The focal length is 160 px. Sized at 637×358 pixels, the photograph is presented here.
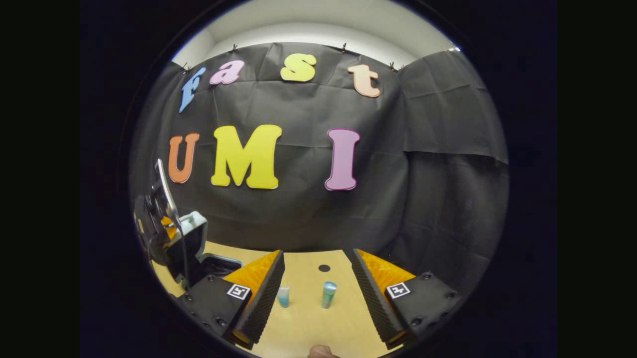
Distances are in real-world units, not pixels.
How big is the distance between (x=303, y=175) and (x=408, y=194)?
2.132 ft

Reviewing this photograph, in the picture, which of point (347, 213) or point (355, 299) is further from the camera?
point (347, 213)

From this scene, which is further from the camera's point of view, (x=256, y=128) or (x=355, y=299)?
(x=256, y=128)

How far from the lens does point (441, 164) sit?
675mm

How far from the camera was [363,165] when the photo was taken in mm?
789

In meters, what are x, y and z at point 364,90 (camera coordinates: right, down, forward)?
(0.268, -0.652, 0.705)

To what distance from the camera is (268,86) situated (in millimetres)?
606

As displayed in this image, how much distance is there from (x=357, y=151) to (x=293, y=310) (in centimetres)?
80.5

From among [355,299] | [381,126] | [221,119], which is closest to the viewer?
[355,299]

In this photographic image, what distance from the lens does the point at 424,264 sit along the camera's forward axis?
73.4cm

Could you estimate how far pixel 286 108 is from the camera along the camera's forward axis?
25.56 inches

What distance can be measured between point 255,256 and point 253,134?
66.3 cm

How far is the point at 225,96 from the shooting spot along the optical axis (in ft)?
1.92

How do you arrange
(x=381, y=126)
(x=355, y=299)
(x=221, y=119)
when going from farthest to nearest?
1. (x=381, y=126)
2. (x=221, y=119)
3. (x=355, y=299)

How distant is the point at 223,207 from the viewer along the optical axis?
0.70 metres

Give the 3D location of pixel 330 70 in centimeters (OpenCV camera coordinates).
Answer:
(8.0, -76.0, 64.4)

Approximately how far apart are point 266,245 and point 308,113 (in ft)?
2.50

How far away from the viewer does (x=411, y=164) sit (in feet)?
2.81

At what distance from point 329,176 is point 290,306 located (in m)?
0.64

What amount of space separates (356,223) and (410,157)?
565 millimetres

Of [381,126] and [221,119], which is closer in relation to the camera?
[221,119]

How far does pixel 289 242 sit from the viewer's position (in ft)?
2.59

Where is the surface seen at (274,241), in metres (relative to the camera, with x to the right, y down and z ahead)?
(-0.204, 0.269, 0.775)
